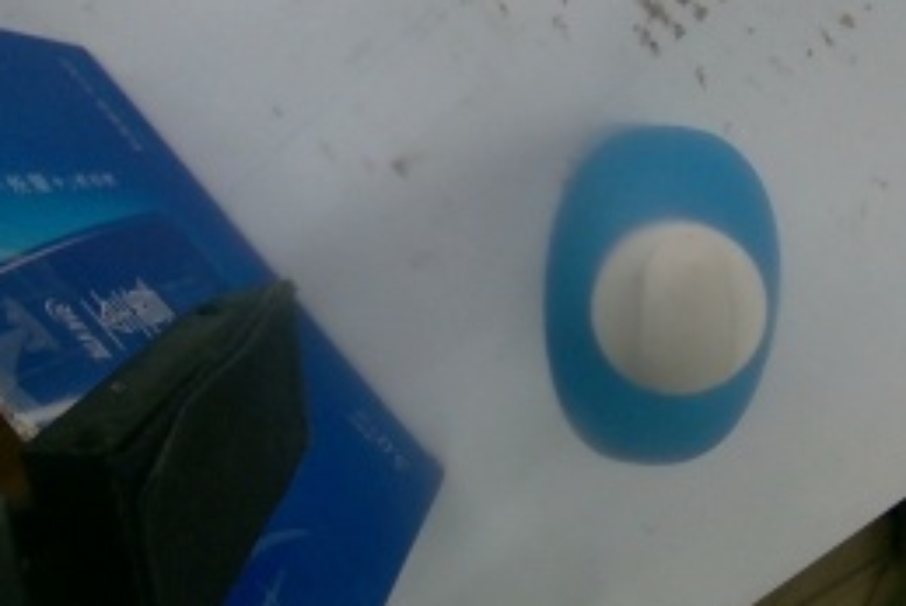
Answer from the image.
Camera distance of the blue bottle in meters? Number only. Answer: 0.169
closer one? the cap / the blue box Answer: cap
What would you say the width of the cap is in meters? Number only. Answer: 0.032
Based on this photo, what's the distance between the blue bottle at (620, 425) and the cap at (680, 306) in meters? Number only. Answer: 0.043
